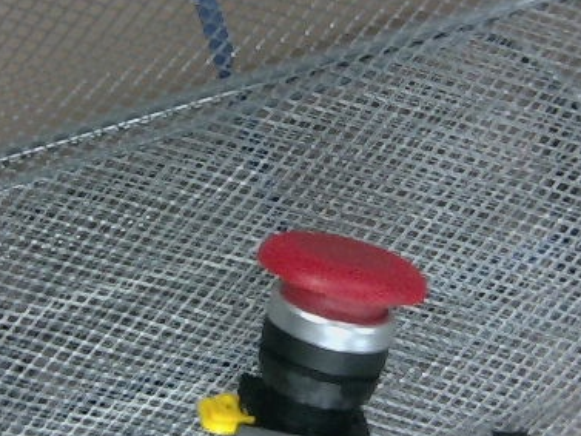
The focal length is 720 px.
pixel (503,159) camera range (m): 0.314
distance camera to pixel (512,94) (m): 0.316
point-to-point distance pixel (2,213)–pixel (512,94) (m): 0.233
